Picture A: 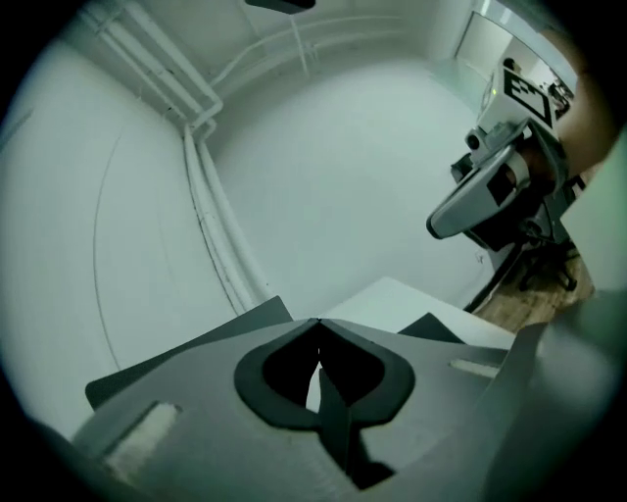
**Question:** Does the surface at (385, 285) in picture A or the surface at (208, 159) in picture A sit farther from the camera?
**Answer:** the surface at (208, 159) in picture A

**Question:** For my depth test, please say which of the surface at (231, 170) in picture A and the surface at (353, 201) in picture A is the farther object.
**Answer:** the surface at (231, 170) in picture A

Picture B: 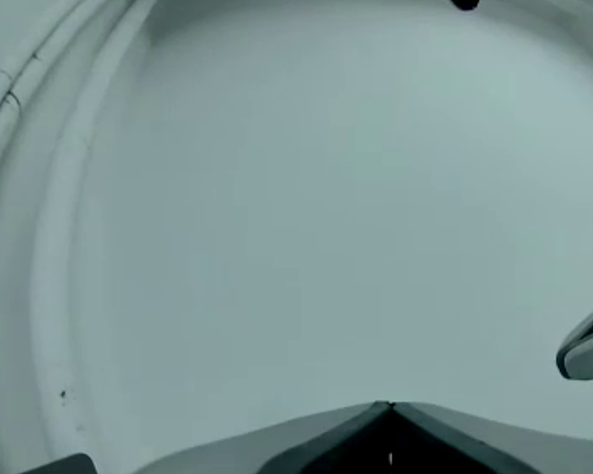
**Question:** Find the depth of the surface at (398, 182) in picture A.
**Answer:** approximately 98.6 centimetres

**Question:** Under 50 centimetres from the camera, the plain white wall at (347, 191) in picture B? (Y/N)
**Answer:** N

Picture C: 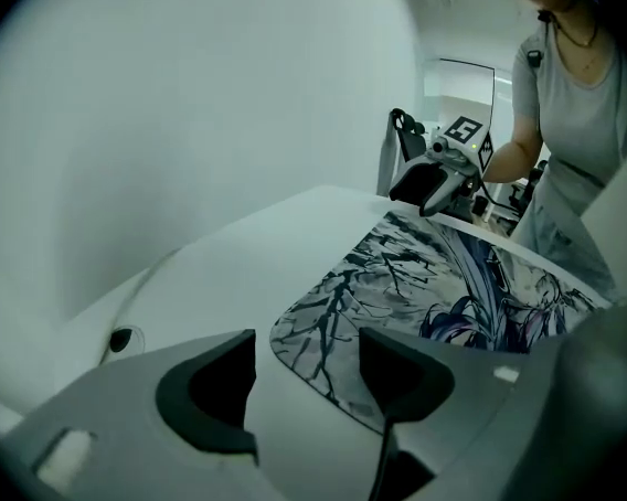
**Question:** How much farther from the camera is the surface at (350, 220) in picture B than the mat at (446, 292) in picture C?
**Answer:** 50.3 centimetres

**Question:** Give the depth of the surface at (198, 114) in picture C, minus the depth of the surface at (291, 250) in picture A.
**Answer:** -87.0 centimetres

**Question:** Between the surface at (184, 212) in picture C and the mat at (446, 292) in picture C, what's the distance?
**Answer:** approximately 39.9 centimetres

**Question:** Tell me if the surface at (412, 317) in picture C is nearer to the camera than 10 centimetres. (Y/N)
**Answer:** N

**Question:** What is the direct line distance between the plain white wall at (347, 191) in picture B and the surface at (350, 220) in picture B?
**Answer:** approximately 8.6 centimetres

